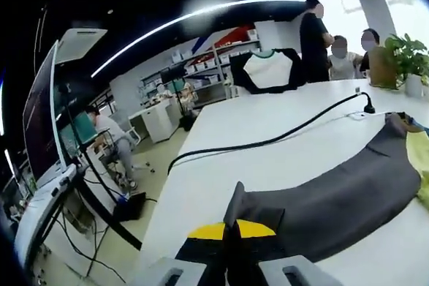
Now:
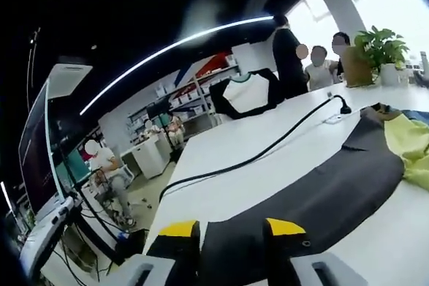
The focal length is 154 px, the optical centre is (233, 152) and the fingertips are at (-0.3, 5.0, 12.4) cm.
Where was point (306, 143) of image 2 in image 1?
[330, 134]
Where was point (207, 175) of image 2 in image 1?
[221, 149]
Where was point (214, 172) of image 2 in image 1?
[229, 147]
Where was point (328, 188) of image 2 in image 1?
[350, 187]
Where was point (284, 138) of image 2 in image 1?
[308, 124]
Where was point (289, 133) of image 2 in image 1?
[313, 120]
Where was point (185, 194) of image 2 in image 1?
[196, 167]
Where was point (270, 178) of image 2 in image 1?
[291, 164]
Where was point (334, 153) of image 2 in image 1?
[358, 151]
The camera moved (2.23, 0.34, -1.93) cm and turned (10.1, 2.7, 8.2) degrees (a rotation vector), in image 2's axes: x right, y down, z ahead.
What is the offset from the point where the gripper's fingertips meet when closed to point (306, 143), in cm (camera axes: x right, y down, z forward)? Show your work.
In image 1: (330, 134)
Lens distortion: too large to triangulate
Depth by eye ≈ 28.9 cm
Right of the camera ≈ 15.0 cm
Down from the camera ≈ -1.8 cm
From the fingertips = (right, down, depth) − fingertips = (15.0, -1.8, 28.9) − (-0.3, 5.0, 12.4) = (15.3, -6.8, 16.5) cm
Between the fingers? no
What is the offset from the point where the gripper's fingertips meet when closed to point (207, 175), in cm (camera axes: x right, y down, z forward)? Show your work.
In image 1: (221, 149)
Lens distortion: small
Without the rotation = (221, 149) rotated by (-10.1, -2.7, -8.2) degrees = (215, 179)
Disparity in x = 215 − 207 = 8 px, too small to triangulate
Depth by eye ≈ 31.6 cm
Right of the camera = (x − centre x) × depth / focal length = (207 − 233) × 31.6 / 154 = -5.3 cm
Down from the camera = (y − centre y) × depth / focal length = (175 − 152) × 31.6 / 154 = 4.7 cm
From the fingertips = (right, down, depth) − fingertips = (-5.3, 4.7, 31.6) − (-0.3, 5.0, 12.4) = (-5.0, -0.3, 19.2) cm
Between the fingers? no
